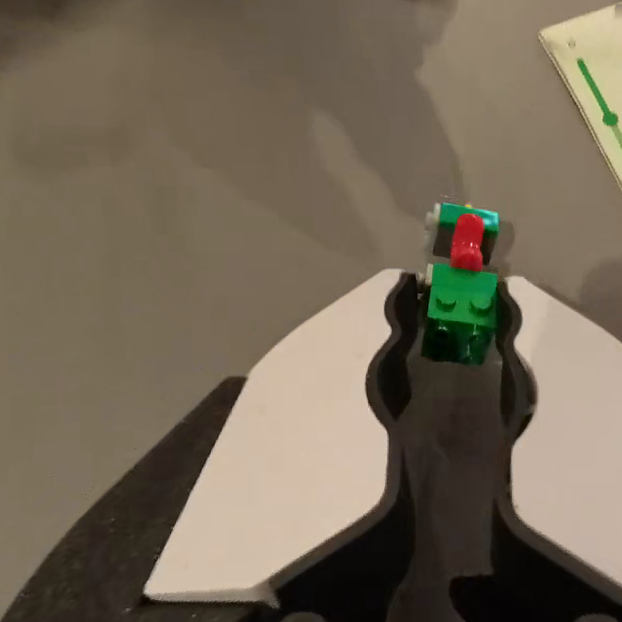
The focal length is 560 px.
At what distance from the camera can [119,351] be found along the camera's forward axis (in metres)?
0.183

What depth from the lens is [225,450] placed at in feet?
0.281

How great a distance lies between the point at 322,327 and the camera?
0.109 metres

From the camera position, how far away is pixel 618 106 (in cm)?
16.2

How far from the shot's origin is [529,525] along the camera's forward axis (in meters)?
0.065

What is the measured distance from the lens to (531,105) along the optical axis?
0.171 metres

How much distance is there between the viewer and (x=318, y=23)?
7.94 inches

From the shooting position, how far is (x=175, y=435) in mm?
90

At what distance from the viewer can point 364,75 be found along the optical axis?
7.51 inches
